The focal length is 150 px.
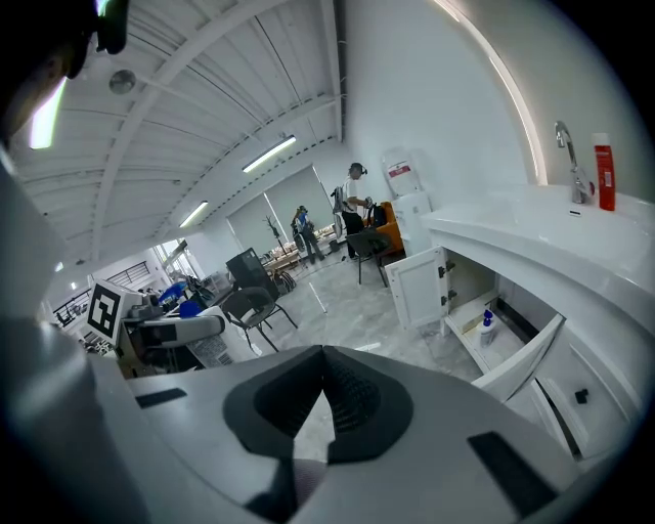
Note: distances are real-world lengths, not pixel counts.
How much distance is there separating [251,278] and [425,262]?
8.047 ft

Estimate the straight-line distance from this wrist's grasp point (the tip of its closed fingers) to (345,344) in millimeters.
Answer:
1273

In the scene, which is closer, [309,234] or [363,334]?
[363,334]

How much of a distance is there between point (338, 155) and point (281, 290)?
151.68 inches

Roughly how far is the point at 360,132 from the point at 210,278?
583.4 cm

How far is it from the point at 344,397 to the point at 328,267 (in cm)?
312.2

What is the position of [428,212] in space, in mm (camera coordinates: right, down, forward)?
(1000, -543, 1327)

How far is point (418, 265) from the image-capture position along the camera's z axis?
26.33 inches

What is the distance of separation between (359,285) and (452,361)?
1.406 metres

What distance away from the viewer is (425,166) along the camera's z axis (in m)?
1.128

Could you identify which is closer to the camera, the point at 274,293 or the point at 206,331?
the point at 206,331

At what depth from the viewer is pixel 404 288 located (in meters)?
0.723

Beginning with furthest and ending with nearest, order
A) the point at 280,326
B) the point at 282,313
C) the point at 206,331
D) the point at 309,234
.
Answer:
the point at 309,234, the point at 282,313, the point at 280,326, the point at 206,331

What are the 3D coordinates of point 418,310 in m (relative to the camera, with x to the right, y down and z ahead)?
(0.503, 0.238, 0.770)

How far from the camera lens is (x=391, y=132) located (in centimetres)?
136.1

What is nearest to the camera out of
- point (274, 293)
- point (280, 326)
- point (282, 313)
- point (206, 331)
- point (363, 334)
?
point (206, 331)

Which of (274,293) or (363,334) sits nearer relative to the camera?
(363,334)

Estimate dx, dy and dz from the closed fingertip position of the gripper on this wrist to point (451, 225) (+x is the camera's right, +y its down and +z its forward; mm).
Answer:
(447, -200, 345)

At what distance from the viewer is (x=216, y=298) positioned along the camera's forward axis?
3996 millimetres

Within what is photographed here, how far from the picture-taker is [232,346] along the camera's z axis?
0.549ft

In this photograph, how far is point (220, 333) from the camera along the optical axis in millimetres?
158

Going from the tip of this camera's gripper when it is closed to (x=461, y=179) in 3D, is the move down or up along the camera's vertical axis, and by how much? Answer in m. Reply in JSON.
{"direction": "up", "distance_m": 0.670}

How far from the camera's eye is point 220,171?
2.607 m

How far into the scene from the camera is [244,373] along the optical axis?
2.46 inches

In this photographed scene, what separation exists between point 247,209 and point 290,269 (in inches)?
88.99

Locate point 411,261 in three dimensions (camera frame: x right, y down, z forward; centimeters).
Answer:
(39.3, -2.8, 66.5)

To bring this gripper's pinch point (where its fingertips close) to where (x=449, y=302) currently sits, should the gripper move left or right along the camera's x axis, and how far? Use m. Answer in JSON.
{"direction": "right", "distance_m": 0.706}
